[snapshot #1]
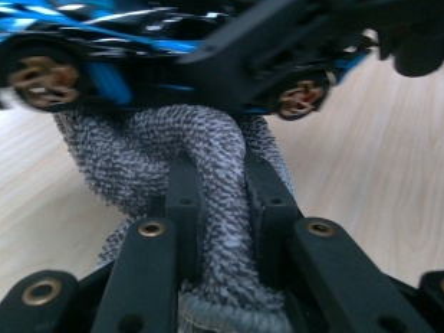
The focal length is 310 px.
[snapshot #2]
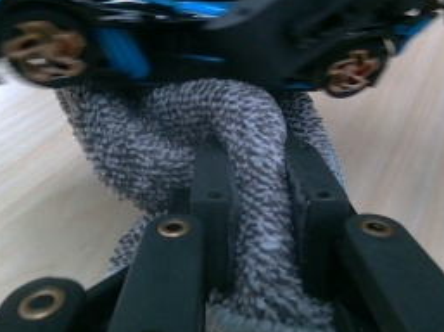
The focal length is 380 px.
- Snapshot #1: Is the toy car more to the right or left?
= left
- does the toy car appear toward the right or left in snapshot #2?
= left
